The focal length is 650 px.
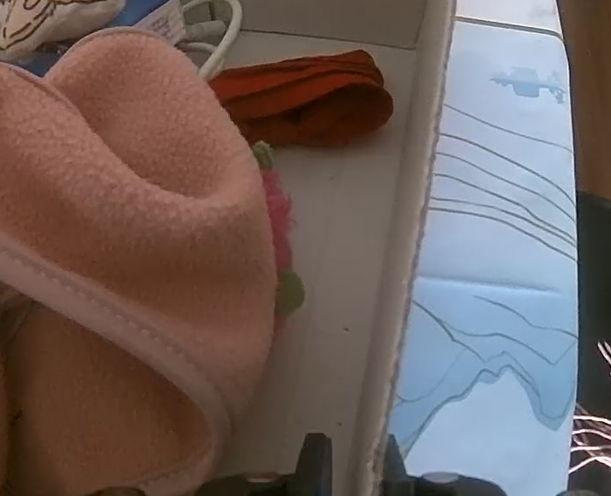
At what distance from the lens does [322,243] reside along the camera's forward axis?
0.247 m

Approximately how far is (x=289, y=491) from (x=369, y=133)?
0.633ft

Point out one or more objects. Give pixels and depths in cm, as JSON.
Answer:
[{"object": "pink fleece", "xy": [41, 242], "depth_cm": 13.5}]

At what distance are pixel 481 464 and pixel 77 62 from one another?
0.594ft

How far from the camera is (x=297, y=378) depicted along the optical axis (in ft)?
0.733

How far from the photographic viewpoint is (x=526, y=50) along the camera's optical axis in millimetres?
297

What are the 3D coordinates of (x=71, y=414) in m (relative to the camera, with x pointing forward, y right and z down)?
(0.154, -0.060, 0.041)

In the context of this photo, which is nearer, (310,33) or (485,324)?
(485,324)

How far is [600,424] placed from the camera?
509 millimetres

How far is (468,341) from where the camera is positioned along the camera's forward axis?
231mm

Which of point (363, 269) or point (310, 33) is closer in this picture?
point (363, 269)

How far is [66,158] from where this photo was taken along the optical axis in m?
0.135

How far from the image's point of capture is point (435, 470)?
210 mm

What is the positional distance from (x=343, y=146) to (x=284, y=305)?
7.5cm

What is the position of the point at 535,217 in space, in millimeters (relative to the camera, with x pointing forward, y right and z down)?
(253, 94, -13)

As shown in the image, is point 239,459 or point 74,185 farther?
point 239,459

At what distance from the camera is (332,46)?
11.51 inches

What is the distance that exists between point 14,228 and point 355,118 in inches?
6.12
